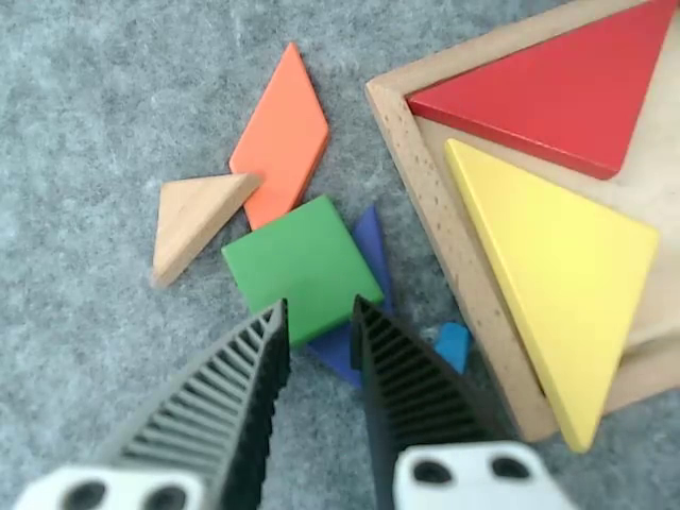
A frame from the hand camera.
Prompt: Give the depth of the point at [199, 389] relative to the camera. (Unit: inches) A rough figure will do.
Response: 4 inches

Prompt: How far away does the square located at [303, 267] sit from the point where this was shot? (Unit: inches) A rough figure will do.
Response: 5 inches

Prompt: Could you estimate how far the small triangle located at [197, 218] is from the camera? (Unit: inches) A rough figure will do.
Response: 6 inches

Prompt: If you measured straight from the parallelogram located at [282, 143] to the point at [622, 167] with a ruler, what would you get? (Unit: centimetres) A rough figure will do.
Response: 11 centimetres

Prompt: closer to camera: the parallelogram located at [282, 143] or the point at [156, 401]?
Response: the point at [156, 401]

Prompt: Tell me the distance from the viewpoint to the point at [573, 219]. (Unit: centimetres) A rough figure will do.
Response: 14 centimetres

